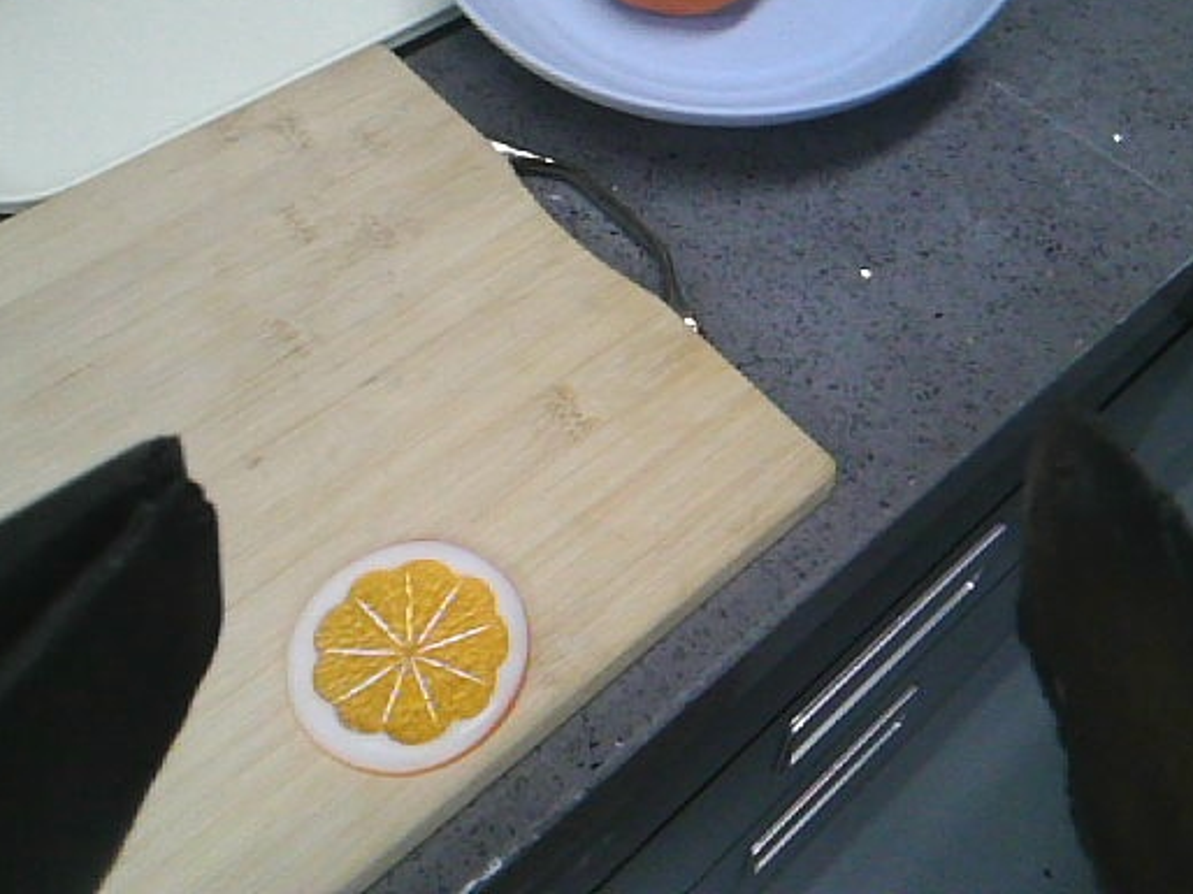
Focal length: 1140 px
The width of the orange slice at [407, 655] is 58 millimetres.
Ranking the wooden cutting board at [319, 289] and the orange slice at [407, 655] by depth, the farther comes out as the wooden cutting board.
